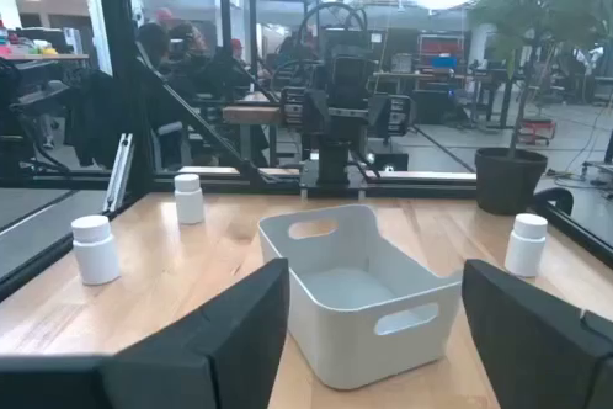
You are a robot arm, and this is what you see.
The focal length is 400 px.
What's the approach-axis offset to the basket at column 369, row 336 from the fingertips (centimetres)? 15.5 cm
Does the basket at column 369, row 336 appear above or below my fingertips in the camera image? Below
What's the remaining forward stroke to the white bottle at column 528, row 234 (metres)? 0.344 m
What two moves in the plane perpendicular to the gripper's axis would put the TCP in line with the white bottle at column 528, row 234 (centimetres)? Right by 21.8 cm / down by 12.7 cm
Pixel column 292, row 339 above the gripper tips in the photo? No
